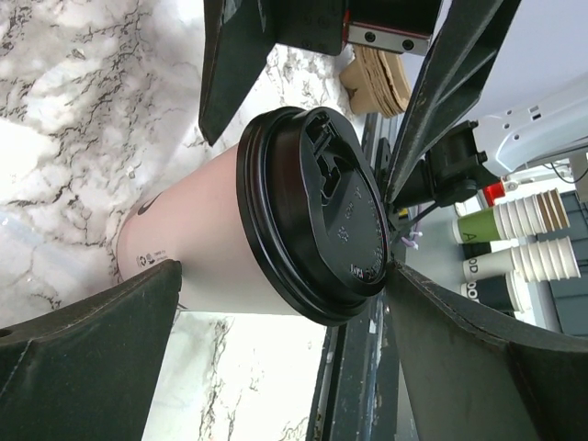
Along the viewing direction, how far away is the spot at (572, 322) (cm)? 201 cm from the camera.
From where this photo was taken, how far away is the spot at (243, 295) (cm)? It's about 14 cm away.
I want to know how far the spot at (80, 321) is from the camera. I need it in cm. Its depth is about 9 cm.
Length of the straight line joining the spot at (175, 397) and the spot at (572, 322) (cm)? Best guess: 248 cm.
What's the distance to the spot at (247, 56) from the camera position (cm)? That's 18 cm.
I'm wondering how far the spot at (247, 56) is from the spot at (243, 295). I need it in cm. Close to 12 cm.
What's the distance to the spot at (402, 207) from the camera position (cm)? 52 cm or so.
